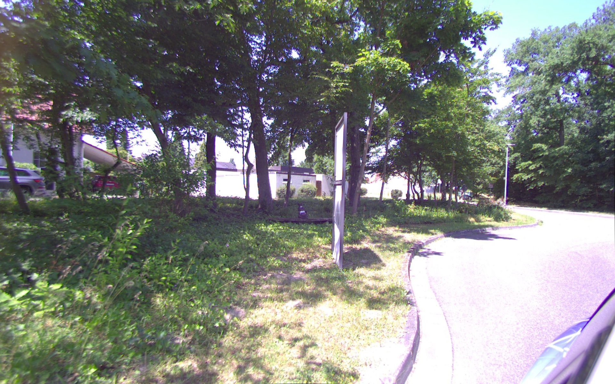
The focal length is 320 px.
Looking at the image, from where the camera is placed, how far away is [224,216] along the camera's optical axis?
10.4m

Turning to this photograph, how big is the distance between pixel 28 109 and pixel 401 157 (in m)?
19.6

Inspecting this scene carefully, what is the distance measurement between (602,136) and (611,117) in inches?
189

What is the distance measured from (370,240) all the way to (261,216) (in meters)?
4.16

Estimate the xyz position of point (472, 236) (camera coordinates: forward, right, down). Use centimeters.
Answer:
(1055, 561, 156)

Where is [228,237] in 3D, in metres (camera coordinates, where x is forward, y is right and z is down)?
(6.39, -1.50, 0.96)

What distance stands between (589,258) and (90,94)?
10.3 metres

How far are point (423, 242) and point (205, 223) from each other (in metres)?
6.04

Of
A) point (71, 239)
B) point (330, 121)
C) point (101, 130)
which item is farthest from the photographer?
point (330, 121)

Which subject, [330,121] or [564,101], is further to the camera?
[564,101]

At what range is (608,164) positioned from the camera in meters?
26.2

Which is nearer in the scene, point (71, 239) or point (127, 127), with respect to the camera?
point (71, 239)

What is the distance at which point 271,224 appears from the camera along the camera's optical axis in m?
8.31

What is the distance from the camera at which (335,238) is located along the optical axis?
25.6ft

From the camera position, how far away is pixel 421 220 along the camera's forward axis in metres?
13.5

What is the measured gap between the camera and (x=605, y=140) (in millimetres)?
24288

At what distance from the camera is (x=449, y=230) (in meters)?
11.4

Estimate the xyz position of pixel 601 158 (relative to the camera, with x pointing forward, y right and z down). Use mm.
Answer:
(28957, 27173, -2595)

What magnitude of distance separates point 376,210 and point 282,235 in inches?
299

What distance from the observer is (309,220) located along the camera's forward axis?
35.0ft

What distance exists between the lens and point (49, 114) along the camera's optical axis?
24.5 feet

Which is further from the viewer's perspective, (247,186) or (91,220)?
(247,186)

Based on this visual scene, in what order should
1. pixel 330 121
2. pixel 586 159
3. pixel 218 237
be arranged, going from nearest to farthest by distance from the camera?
pixel 218 237 → pixel 330 121 → pixel 586 159
